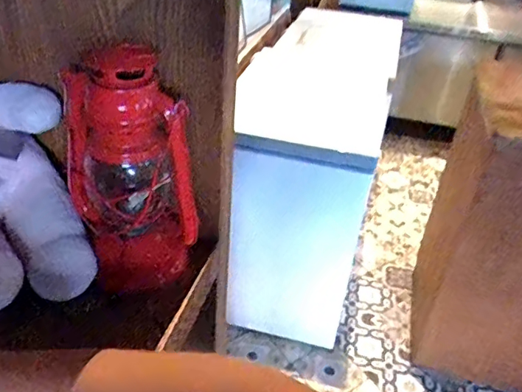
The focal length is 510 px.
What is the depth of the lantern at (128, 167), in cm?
52.7
